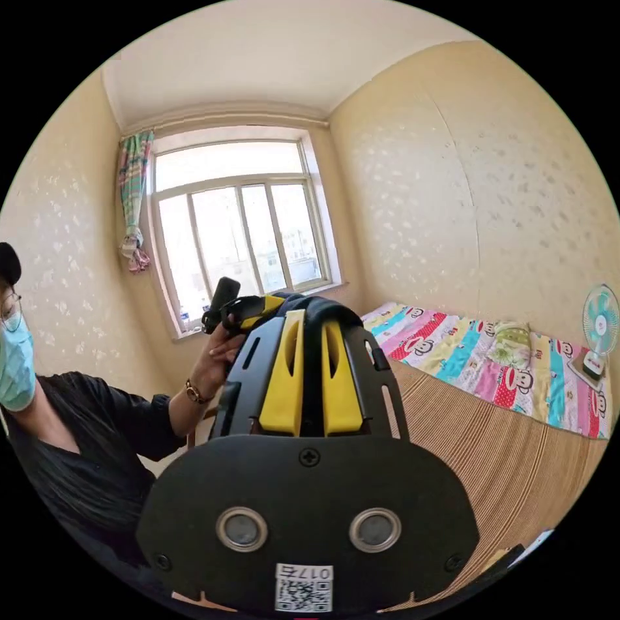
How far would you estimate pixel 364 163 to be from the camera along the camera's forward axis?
4.742ft

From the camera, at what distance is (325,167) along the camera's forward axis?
1691mm

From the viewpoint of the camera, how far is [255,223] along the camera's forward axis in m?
1.668

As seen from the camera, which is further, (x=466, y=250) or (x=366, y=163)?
(x=366, y=163)

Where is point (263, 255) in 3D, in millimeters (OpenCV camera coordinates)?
(-468, -544, 1752)

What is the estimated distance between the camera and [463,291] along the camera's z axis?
112.5cm

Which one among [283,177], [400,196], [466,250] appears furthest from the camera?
[283,177]

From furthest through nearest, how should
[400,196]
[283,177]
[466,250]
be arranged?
[283,177], [400,196], [466,250]

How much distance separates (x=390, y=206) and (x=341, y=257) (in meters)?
0.736

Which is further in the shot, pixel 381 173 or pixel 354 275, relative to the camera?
pixel 354 275

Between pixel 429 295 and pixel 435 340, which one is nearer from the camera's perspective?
pixel 435 340

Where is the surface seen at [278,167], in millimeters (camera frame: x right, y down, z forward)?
(-349, -1586, 1658)

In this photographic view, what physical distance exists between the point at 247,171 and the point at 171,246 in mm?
1066

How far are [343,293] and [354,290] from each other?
0.521ft

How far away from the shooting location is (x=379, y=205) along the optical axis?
5.031 ft

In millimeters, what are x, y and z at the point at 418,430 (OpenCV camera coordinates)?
(421, 457, 533)

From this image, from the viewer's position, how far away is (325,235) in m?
1.955

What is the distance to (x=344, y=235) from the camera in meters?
1.916

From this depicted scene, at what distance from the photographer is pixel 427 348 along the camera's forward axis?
3.237 feet

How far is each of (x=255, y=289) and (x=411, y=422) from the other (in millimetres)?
1640

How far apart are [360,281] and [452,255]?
3.605 ft

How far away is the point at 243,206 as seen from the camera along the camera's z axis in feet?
5.147

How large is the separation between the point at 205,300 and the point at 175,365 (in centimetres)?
68.4
